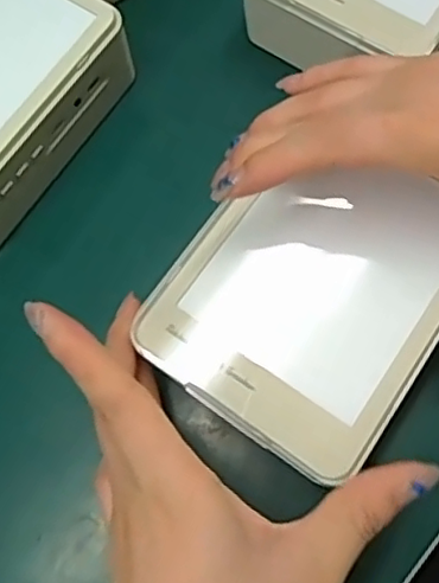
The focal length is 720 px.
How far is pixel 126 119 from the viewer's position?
1.230 feet

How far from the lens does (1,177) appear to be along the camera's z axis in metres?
0.34

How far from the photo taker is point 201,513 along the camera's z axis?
241mm

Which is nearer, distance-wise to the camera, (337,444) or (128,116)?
(337,444)

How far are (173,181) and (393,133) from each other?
151mm

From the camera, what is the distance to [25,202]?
34.8cm

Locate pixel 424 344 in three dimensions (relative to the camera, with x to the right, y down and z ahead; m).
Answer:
(0.083, 0.021, 0.289)

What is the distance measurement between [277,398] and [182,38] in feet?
0.71

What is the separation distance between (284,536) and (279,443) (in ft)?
0.13

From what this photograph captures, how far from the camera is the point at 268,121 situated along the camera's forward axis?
0.29 m

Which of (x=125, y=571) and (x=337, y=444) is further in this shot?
(x=337, y=444)

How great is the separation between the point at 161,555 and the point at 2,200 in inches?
7.07

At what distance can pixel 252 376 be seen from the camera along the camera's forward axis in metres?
0.29

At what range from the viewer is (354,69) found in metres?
0.29

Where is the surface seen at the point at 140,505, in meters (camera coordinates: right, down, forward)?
(-0.025, 0.069, 0.246)

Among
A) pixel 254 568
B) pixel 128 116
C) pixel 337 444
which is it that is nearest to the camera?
pixel 254 568

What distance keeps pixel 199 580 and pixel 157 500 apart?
0.090 feet

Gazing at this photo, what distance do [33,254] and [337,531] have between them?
0.649ft

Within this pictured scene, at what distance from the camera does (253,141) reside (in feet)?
0.95

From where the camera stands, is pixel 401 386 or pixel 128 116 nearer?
pixel 401 386

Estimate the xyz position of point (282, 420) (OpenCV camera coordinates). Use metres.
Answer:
(0.025, 0.049, 0.281)

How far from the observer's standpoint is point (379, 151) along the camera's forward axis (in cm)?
24.7

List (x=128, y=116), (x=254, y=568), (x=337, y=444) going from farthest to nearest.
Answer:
1. (x=128, y=116)
2. (x=337, y=444)
3. (x=254, y=568)
